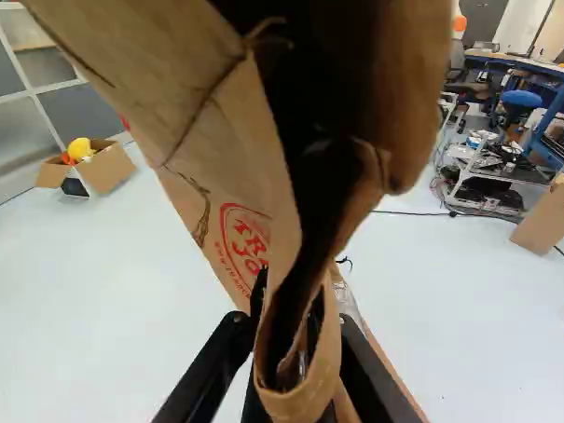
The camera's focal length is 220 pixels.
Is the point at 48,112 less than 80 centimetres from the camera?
no

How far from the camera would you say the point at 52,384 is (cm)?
78.7 centimetres

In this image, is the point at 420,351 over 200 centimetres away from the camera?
no

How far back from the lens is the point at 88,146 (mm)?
1603 millimetres

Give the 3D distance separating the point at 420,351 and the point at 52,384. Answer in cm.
145.6 centimetres

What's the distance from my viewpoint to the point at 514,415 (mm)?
687 millimetres

